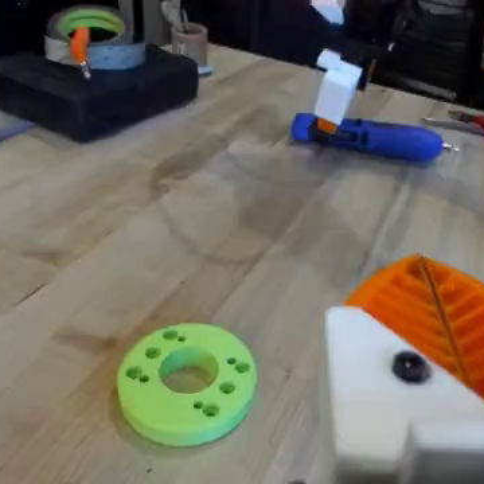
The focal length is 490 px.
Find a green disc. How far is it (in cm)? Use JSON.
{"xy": [179, 418], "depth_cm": 29.2}
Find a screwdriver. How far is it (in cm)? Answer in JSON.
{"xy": [401, 141], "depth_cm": 64.4}
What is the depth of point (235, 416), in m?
0.303
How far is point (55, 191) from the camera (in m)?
0.500
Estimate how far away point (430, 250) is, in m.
0.504
